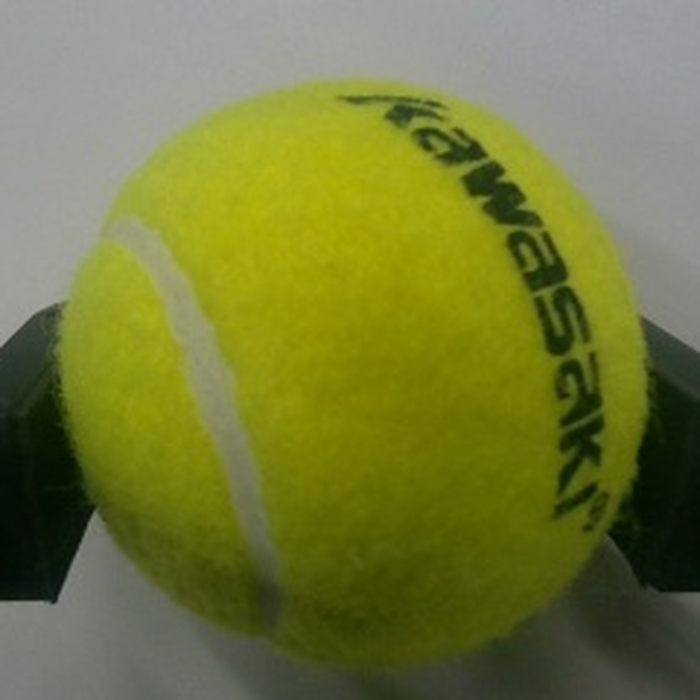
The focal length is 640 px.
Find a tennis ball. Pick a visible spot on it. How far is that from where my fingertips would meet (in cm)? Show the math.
Where the fingertips would meet: at (332, 386), depth ~ 11.2 cm
Tennis ball: at (354, 377), depth ~ 4.3 cm
Forward = object depth - fingertip depth = 4.3 - 11.2 = -6.9 cm
Right of the fingertips ~ -0.4 cm
Down from the fingertips ~ -0.5 cm
Straight-line distance = sqrt(forward**2 + right**2 + down**2) = sqrt((-6.9)**2 + (-0.4)**2 + (-0.5)**2) = 6.9 cm
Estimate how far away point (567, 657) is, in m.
0.09
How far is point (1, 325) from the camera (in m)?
0.13
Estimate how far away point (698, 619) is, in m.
0.09
